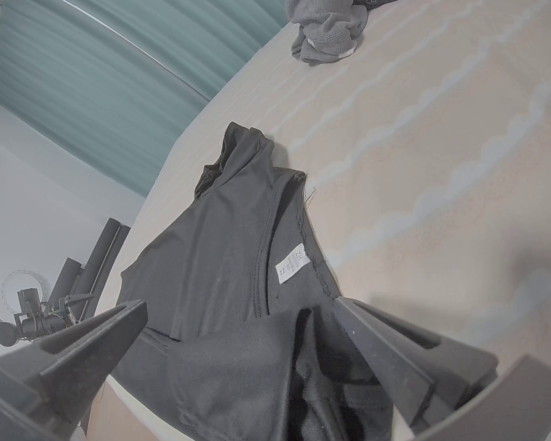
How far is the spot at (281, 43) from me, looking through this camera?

Roughly 23.9 inches from the viewpoint.

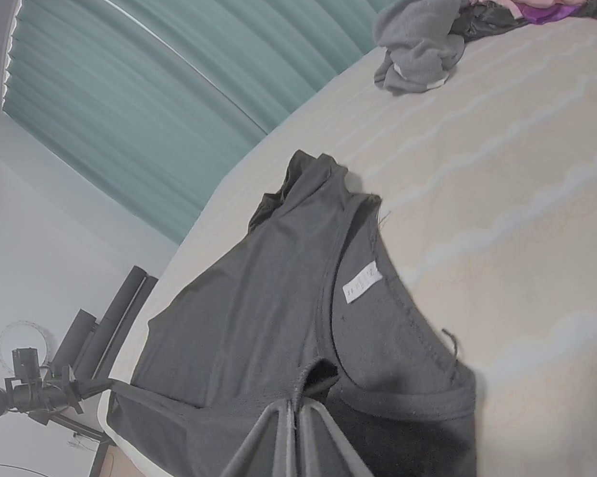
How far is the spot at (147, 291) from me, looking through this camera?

Roughly 83.0 inches from the viewpoint.

